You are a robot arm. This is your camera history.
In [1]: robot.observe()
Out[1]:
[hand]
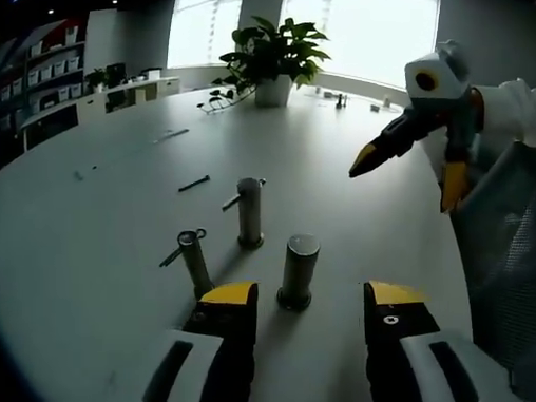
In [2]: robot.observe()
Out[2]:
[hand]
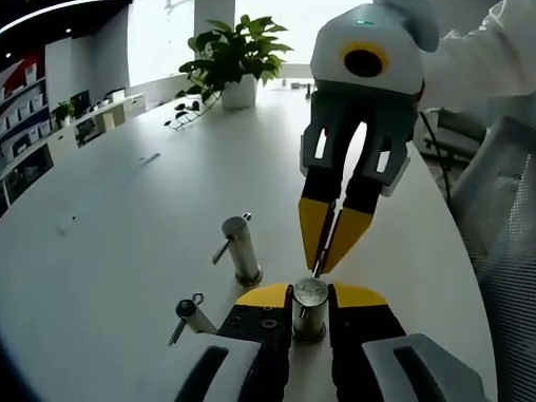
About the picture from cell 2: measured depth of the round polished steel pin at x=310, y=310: 11.6 cm
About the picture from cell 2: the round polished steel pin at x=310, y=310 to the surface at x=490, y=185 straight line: 28.2 cm
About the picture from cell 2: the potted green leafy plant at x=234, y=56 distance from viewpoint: 64.6 cm
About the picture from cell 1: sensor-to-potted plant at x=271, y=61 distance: 67.3 cm
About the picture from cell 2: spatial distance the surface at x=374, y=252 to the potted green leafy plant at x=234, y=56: 73.7 cm
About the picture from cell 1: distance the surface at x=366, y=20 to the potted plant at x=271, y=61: 190.7 cm
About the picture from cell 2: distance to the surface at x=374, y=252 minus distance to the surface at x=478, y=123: -86.9 cm
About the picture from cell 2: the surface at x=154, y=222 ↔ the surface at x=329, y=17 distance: 243.2 cm
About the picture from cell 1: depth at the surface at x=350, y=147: 47.1 cm
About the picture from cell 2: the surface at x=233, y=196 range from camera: 31.4 cm
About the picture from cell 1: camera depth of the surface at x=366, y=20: 157.9 cm
